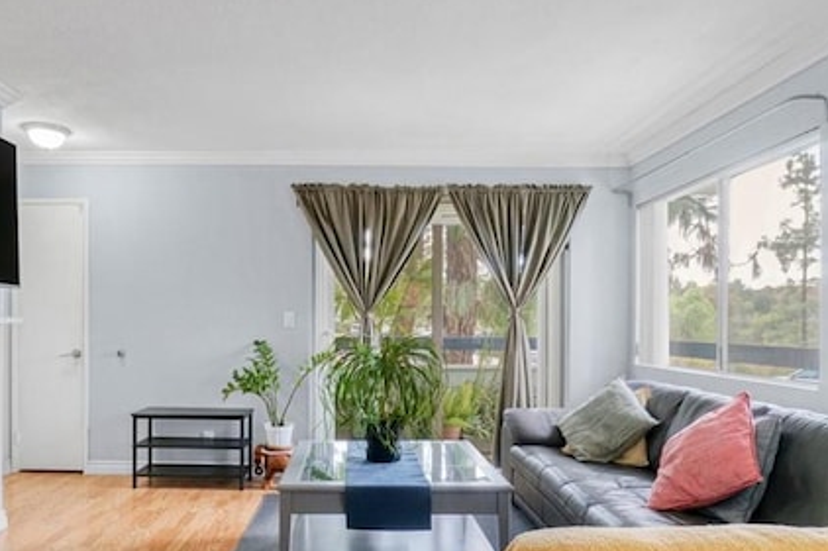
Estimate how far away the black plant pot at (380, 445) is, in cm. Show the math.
Edge pixels: (382, 422), (382, 463)
Actual size ≈ 19.7 cm
Size in pixels = 463 - 422 = 41 px
Focal length ≈ 600 px
Depth = focal length × actual size / size in pixels = 600 × 19.7 / 41 = 288.3 cm
